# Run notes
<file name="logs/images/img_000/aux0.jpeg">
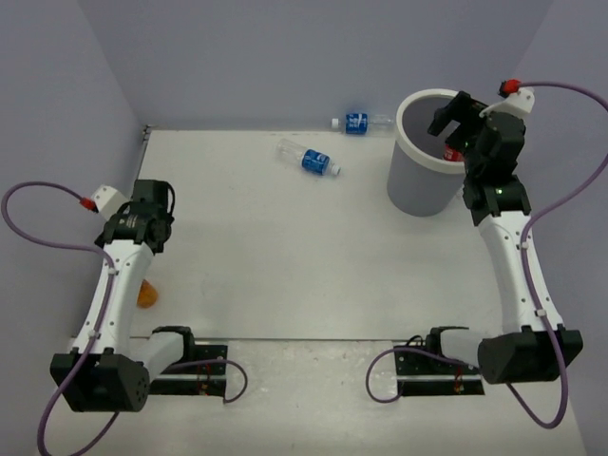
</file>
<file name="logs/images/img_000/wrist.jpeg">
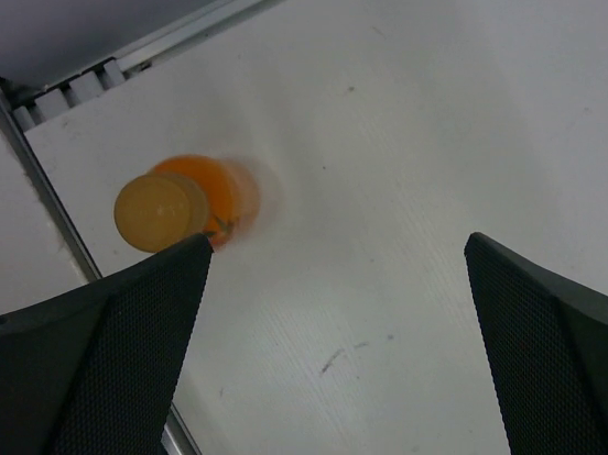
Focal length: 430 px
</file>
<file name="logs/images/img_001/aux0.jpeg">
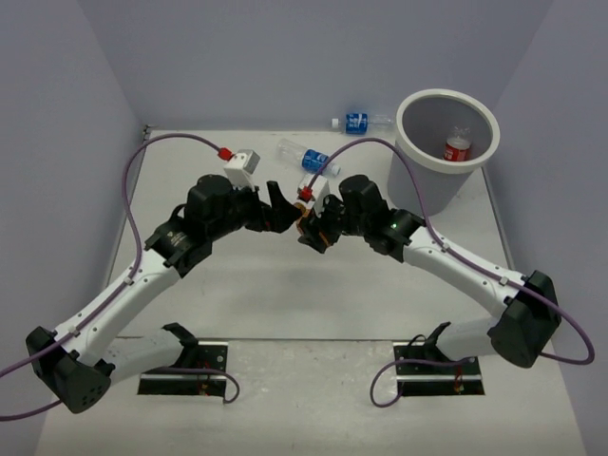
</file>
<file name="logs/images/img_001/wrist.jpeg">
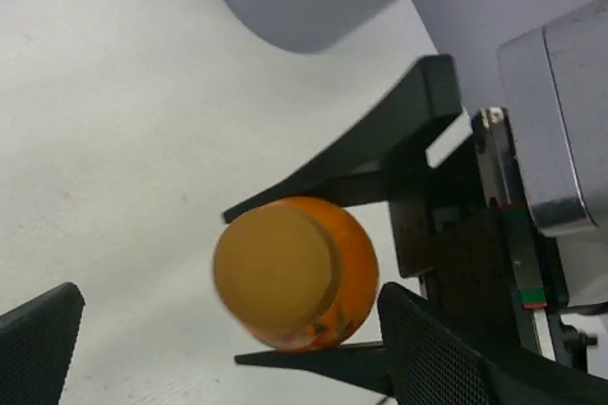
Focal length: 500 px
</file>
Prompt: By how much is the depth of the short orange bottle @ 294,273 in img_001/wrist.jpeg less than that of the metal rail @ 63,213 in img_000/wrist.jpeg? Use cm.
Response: 16.3 centimetres

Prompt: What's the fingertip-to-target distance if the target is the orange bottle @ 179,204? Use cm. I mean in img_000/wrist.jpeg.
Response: approximately 9.6 centimetres

